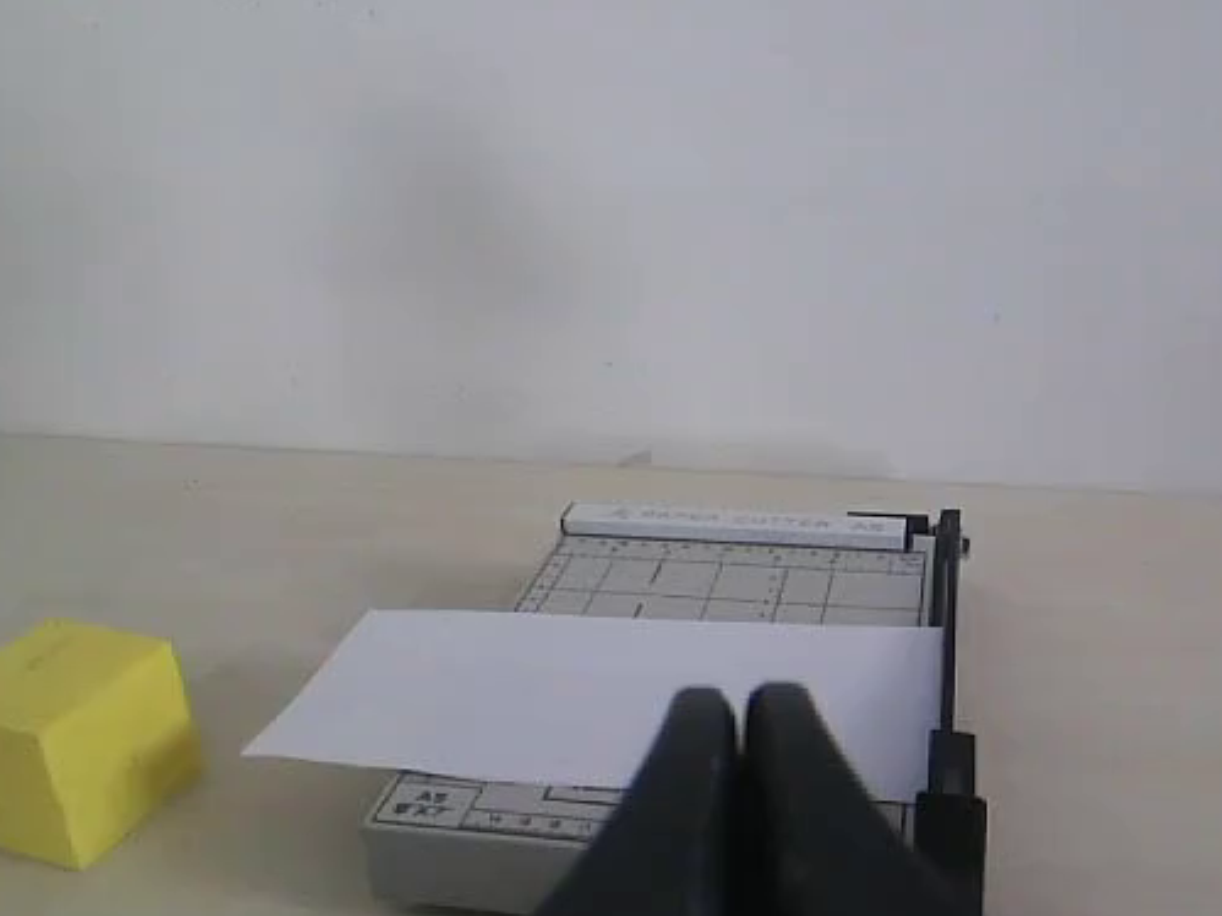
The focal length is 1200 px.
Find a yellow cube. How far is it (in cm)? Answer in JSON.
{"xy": [82, 738], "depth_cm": 42.7}
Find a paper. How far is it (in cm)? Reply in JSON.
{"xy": [459, 694], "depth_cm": 45.8}
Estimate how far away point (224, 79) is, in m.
0.696
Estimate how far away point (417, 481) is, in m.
0.746
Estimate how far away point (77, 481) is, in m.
0.769
